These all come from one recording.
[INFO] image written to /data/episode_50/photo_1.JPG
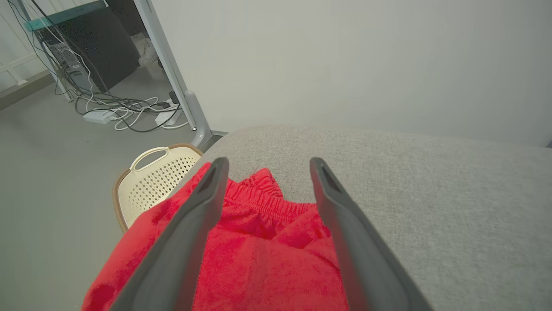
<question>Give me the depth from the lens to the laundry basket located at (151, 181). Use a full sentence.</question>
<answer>Judging by eye, the laundry basket located at (151, 181) is 63.5 centimetres from the camera.</answer>
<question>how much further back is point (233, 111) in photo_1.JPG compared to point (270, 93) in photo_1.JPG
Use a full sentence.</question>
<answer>The front-to-back separation from point (270, 93) in photo_1.JPG back to point (233, 111) in photo_1.JPG is 10.3 centimetres.</answer>
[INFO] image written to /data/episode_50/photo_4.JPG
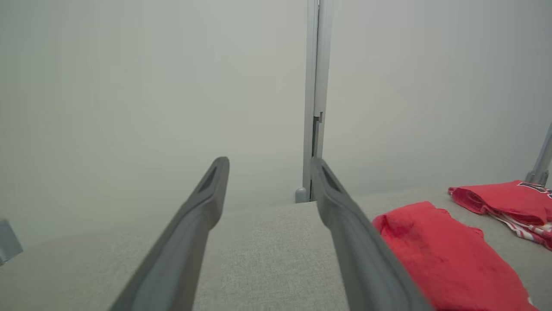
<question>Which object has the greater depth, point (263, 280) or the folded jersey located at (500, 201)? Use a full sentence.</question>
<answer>Of point (263, 280) and the folded jersey located at (500, 201), the more remote from the camera is the folded jersey located at (500, 201).</answer>
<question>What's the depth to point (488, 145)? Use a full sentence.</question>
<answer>The distance between the camera and point (488, 145) comes out to 82.0 centimetres.</answer>
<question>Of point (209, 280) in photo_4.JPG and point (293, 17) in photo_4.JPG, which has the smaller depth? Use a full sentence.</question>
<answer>Measured from the camera, the closer of point (209, 280) in photo_4.JPG and point (293, 17) in photo_4.JPG is point (209, 280) in photo_4.JPG.</answer>
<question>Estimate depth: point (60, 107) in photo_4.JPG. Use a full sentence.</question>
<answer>The camera sees point (60, 107) in photo_4.JPG at a depth of 52.8 centimetres.</answer>
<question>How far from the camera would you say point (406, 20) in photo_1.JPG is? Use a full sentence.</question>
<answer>Looking through the camera, point (406, 20) in photo_1.JPG is about 38.0 centimetres away.</answer>
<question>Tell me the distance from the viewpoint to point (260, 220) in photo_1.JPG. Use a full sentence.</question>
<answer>The estimated depth of point (260, 220) in photo_1.JPG from the camera is 15.7 centimetres.</answer>
